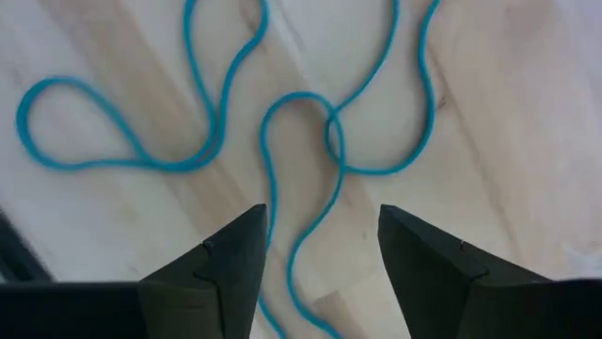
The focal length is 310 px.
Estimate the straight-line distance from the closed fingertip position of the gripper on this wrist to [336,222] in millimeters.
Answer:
16

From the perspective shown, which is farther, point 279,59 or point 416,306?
point 279,59

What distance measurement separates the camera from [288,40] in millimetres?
112

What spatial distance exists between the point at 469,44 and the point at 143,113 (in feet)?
0.41

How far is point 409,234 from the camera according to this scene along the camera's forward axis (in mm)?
83

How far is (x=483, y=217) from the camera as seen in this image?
121mm

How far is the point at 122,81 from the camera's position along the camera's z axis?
4.60 inches

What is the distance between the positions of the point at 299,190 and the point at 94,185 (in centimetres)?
8.5

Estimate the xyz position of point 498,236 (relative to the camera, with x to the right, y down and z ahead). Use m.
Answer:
(0.080, 0.027, 0.122)

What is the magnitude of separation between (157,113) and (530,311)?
0.12 meters

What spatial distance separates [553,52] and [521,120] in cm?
2.5

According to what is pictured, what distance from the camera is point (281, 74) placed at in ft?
0.37

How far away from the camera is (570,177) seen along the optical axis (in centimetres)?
11.7

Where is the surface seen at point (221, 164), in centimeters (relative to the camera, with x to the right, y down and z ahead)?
(-3.1, -0.2, 12.2)

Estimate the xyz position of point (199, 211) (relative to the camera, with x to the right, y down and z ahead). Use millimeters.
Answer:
(-41, 18, 126)

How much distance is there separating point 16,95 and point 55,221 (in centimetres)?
5.3

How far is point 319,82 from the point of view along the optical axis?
114mm

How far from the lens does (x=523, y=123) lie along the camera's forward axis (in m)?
0.11

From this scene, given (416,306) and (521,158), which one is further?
(521,158)

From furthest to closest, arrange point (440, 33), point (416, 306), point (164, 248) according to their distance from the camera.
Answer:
point (164, 248) > point (440, 33) > point (416, 306)

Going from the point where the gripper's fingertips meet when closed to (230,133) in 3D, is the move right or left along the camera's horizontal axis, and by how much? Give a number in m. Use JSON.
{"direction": "left", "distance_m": 0.037}

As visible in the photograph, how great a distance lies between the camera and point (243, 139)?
0.12 meters

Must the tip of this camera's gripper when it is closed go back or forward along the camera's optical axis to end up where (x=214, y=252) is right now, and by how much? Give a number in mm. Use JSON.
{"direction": "back", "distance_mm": 40}

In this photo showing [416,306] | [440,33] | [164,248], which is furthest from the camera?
[164,248]

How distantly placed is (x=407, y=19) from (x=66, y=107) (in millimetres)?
135

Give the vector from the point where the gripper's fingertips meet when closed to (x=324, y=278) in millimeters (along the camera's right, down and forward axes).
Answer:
(0, 28, 20)
